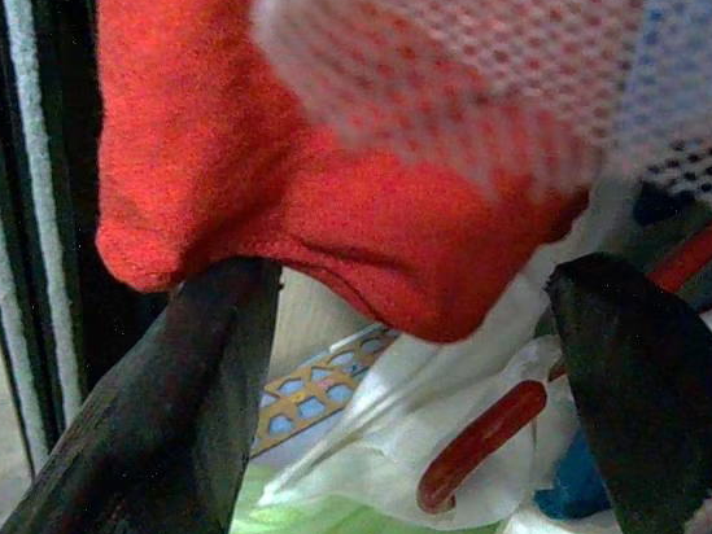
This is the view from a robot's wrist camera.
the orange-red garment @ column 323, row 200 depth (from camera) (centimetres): 8
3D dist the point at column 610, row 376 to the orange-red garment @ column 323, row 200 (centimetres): 5
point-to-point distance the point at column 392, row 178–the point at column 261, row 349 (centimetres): 3
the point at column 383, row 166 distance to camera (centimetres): 8
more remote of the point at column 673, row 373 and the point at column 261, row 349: point at column 261, row 349
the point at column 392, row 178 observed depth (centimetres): 8
